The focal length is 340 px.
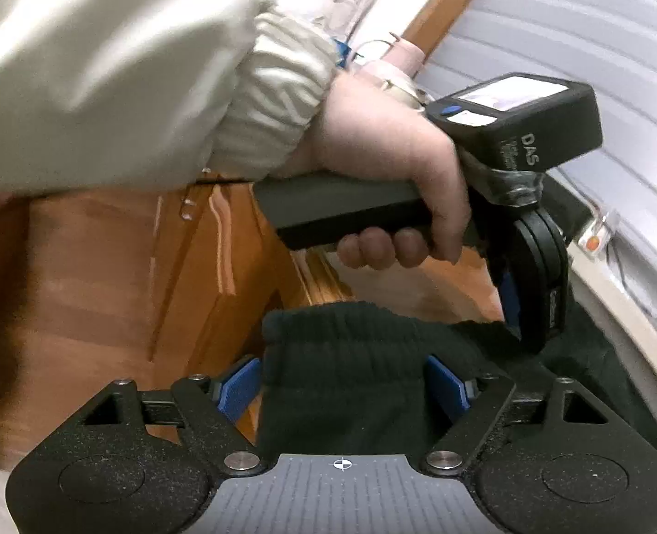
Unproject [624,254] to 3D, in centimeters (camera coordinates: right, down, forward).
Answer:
(48.0, -2.7, 40.9)

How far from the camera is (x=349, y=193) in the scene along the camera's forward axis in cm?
17.7

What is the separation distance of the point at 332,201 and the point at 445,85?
86.6cm

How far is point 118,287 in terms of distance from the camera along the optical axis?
1086 mm

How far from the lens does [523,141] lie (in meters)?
0.138

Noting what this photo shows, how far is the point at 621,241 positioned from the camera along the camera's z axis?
1.360 feet

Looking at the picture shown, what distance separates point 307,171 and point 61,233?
1414 millimetres

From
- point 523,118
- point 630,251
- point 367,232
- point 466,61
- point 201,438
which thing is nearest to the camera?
point 201,438

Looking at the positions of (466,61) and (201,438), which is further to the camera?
(466,61)

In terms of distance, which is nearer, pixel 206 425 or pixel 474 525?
pixel 474 525

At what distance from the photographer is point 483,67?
0.724 metres

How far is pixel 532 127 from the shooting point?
0.440ft

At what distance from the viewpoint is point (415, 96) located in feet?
1.982

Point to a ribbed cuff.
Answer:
(337, 330)

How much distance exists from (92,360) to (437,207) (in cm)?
107.1

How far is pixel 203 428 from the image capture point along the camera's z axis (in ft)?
0.220

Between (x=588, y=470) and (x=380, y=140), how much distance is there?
159 millimetres

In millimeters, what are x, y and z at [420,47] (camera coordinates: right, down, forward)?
(272, -681, 881)
